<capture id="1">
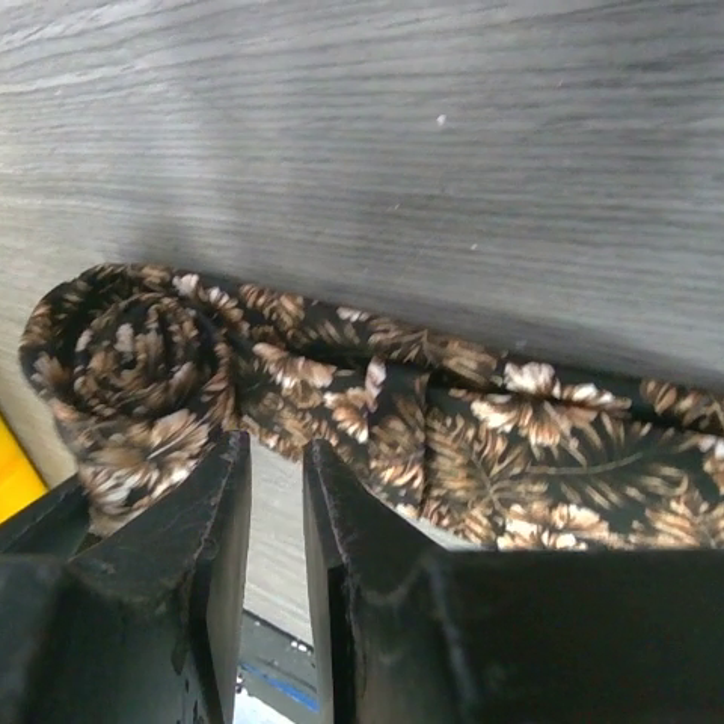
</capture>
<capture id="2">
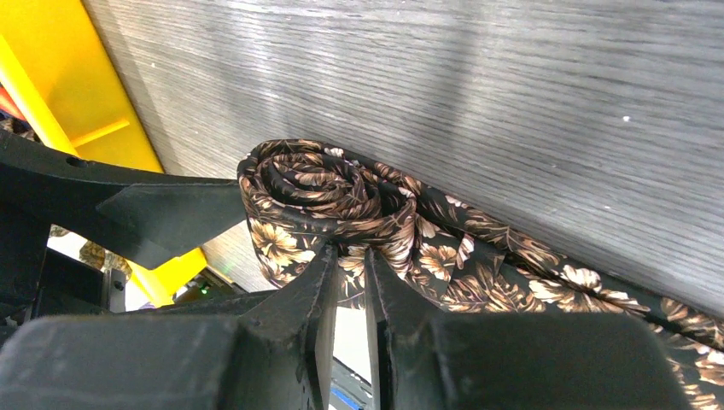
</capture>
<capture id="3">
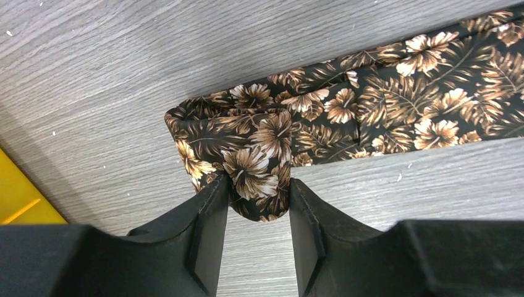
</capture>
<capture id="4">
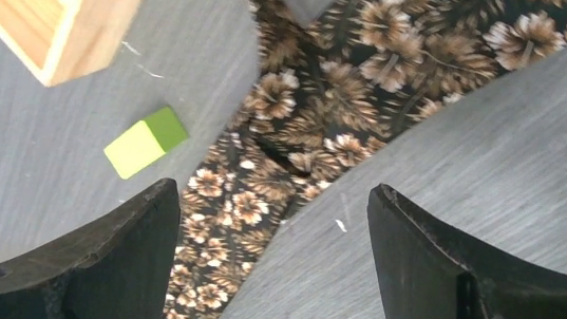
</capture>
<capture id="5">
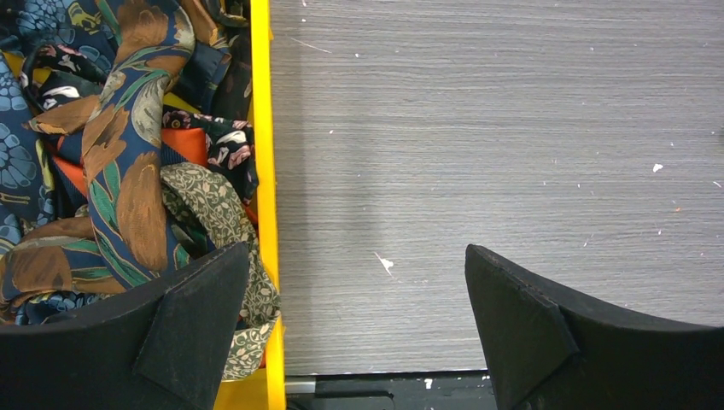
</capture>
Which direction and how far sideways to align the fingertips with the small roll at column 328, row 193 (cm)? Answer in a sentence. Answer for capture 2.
It's 0.8 cm to the left.
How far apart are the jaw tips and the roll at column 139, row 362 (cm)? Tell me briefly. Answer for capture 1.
About 4.8 cm from the roll at column 139, row 362.
